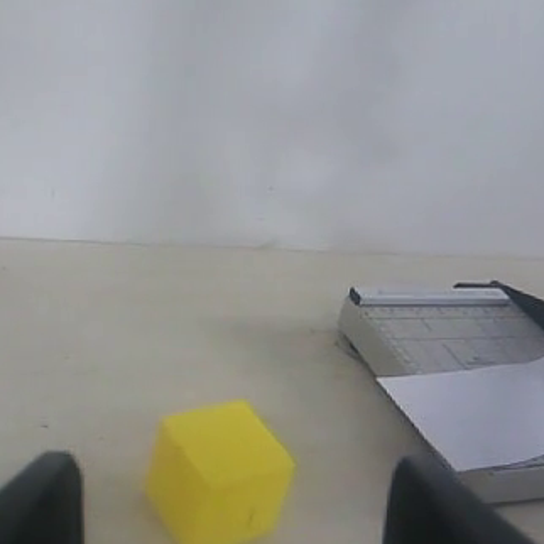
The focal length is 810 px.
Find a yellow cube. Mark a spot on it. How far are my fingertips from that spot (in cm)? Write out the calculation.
Where the fingertips would meet: at (236, 514), depth ≈ 12.1 cm
Yellow cube: at (222, 472), depth ≈ 45.8 cm
Forward = object depth - fingertip depth = 45.8 - 12.1 = 33.7 cm
Right of the fingertips ≈ -0.9 cm
Down from the fingertips ≈ 5.5 cm
Total distance = √(forward² + right² + down²) = √(33.7² + (-0.9)² + 5.5²) = 34.2 cm
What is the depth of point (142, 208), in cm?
76.1
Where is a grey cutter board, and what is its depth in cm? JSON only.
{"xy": [406, 331], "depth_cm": 68.2}
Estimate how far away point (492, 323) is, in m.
0.725
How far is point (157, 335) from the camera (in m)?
0.665
